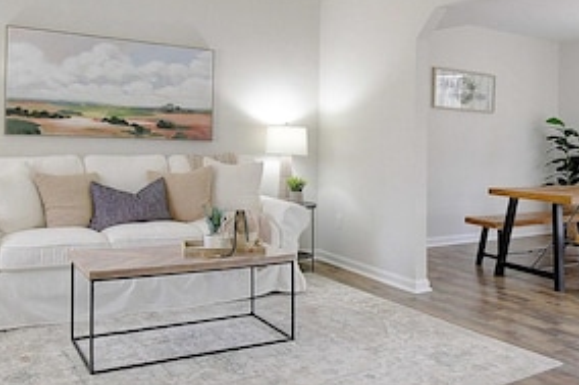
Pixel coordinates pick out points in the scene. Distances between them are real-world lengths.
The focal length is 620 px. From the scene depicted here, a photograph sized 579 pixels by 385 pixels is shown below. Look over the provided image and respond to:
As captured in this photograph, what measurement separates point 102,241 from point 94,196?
454mm

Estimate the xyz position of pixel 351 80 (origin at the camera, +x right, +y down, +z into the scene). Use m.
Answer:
(0.56, -1.00, 5.38)

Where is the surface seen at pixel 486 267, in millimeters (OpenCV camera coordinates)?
(1823, 680, 5709)

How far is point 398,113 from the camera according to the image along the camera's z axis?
15.9ft

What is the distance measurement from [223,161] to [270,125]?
589mm

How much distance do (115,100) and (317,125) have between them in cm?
187

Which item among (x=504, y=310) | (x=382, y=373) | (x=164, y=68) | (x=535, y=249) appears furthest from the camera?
(x=535, y=249)

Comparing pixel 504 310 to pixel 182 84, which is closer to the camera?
pixel 504 310

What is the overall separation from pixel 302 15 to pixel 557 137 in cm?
369

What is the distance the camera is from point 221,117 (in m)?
5.38

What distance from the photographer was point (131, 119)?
4.98m

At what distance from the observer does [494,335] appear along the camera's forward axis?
3.74 metres

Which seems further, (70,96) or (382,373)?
(70,96)

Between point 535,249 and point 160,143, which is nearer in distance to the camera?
point 160,143

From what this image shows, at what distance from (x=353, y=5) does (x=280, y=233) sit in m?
2.19

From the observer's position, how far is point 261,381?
304 cm

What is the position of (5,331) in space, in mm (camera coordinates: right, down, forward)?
(-1618, 774, 3799)

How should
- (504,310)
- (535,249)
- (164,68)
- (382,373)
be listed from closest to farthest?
(382,373), (504,310), (164,68), (535,249)

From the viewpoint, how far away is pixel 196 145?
17.4 ft

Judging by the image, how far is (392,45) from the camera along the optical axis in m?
4.87

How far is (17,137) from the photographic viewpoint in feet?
15.2

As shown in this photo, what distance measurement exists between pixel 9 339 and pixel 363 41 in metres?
3.41

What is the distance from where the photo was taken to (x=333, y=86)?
18.5 ft
